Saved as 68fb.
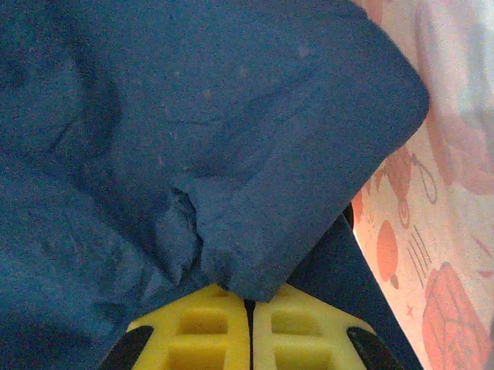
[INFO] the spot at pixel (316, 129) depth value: 78 mm.
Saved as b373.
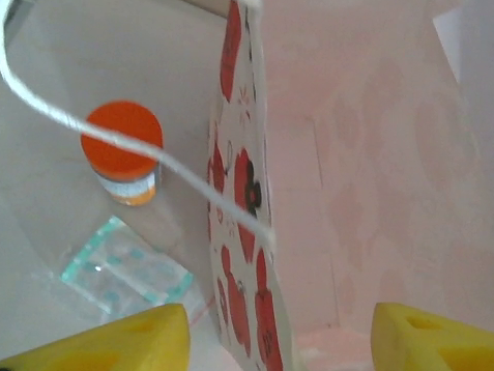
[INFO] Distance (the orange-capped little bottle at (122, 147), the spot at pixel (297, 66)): 150 mm.
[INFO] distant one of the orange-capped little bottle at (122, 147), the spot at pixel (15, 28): The spot at pixel (15, 28).
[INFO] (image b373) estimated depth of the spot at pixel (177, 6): 427 mm.
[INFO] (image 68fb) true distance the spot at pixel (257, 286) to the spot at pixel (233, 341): 17 mm.
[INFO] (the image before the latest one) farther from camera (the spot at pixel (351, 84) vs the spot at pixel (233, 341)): The spot at pixel (351, 84).
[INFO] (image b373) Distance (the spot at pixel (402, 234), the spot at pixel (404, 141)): 65 mm.
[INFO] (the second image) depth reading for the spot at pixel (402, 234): 279 mm.
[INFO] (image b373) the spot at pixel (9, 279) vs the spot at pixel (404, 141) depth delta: 74 mm.
